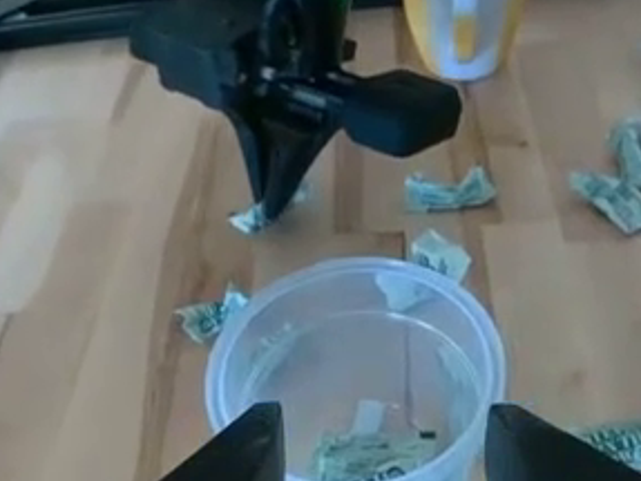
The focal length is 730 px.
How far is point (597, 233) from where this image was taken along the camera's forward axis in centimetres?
40.1

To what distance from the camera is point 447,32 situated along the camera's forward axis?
49.0cm

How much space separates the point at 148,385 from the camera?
366 mm

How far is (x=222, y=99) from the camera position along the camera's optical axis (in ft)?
1.125

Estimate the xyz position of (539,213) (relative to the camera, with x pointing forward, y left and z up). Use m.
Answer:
(0.418, -0.126, 0.015)

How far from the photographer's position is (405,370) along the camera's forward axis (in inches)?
13.67

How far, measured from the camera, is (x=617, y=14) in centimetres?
56.7

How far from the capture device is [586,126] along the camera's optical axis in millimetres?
471

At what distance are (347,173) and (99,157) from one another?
18.3 centimetres

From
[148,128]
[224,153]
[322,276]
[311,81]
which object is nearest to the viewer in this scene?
[322,276]

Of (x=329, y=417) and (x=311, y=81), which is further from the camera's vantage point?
(x=311, y=81)

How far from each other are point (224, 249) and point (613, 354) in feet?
0.731

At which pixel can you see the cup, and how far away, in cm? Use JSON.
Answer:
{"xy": [356, 403], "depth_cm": 33.9}

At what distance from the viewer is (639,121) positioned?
454 mm

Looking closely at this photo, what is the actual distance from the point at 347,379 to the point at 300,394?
2.4 centimetres

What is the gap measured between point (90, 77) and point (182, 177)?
6.93 inches

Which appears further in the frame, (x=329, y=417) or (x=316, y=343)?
(x=329, y=417)

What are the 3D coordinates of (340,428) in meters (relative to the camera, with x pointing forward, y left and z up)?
(0.328, -0.009, -0.087)
